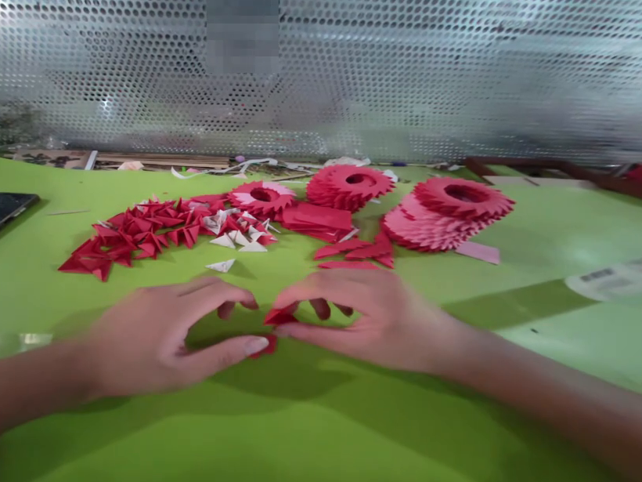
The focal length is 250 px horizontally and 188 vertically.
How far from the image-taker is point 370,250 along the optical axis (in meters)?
0.350

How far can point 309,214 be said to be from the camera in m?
0.364

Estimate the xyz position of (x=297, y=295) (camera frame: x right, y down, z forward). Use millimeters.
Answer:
(-17, 50, 178)

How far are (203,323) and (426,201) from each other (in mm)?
300

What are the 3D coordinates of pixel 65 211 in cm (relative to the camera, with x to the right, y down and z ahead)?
(-36.3, -5.7, 26.3)

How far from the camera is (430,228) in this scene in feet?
1.175

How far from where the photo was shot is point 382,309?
0.177 meters

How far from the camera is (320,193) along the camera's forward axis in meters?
0.386

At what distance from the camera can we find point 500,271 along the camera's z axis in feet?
1.325

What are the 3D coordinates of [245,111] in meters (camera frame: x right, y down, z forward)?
(-0.200, -0.480, 0.651)

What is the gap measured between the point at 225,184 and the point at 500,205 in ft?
1.170

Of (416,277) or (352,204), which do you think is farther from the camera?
(352,204)

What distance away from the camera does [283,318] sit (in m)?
0.192

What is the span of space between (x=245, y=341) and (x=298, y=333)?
0.144 ft

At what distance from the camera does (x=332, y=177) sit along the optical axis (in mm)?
384

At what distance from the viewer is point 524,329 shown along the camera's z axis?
1.083 ft

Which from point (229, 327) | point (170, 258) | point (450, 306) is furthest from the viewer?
point (450, 306)

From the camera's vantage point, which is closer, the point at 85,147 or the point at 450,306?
the point at 450,306

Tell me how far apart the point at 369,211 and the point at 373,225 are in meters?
0.045

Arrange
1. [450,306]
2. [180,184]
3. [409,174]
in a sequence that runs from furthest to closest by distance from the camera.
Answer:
[409,174]
[180,184]
[450,306]

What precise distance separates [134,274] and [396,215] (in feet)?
1.131

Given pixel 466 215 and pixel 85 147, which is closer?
pixel 466 215

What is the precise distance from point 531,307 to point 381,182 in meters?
0.245
